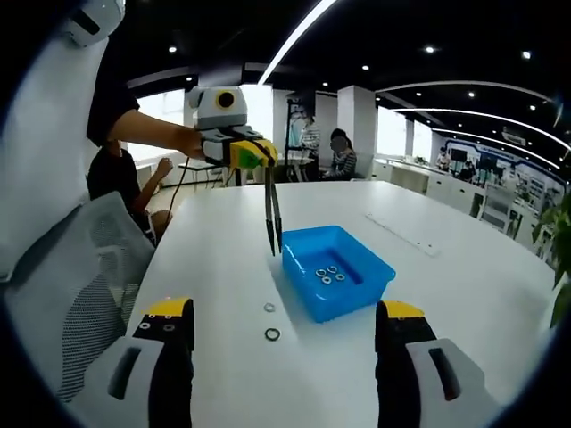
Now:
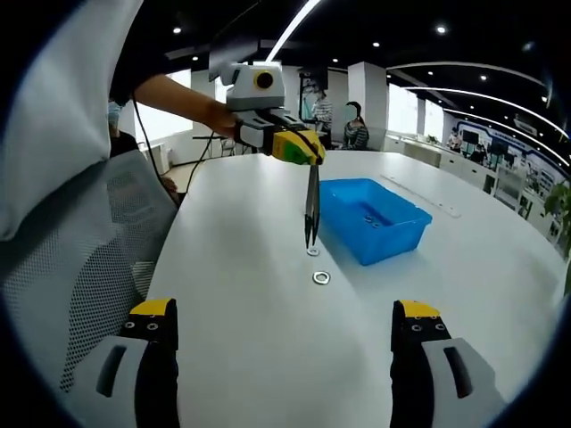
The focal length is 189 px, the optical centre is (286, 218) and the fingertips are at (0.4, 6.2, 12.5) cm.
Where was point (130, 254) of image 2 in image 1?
[113, 291]
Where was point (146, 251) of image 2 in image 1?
[126, 289]
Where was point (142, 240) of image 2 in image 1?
[122, 278]
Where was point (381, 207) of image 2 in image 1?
[348, 255]
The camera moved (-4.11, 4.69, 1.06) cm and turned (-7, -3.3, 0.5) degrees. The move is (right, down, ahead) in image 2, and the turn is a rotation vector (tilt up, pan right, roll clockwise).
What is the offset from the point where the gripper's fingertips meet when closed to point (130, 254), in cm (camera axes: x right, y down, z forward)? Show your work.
Same point in image 1: (113, 291)
Lens distortion: too large to triangulate
Depth by eye ≈ 20.1 cm
Right of the camera ≈ -22.7 cm
Down from the camera ≈ 5.3 cm
From the fingertips = (right, down, depth) - fingertips = (-22.7, 5.3, 20.1) - (0.4, 6.2, 12.5) = (-23.1, -0.9, 7.6) cm
If I closed now, would that point be between the fingertips? no
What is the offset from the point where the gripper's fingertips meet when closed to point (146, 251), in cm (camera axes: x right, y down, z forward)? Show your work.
Same point in image 1: (126, 289)
Lens distortion: too large to triangulate
Depth by eye ≈ 23.4 cm
Right of the camera ≈ -22.0 cm
Down from the camera ≈ 5.2 cm
From the fingertips = (right, down, depth) - fingertips = (-22.0, 5.2, 23.4) - (0.4, 6.2, 12.5) = (-22.4, -1.0, 10.9) cm
If I closed now, would that point be between the fingertips? no
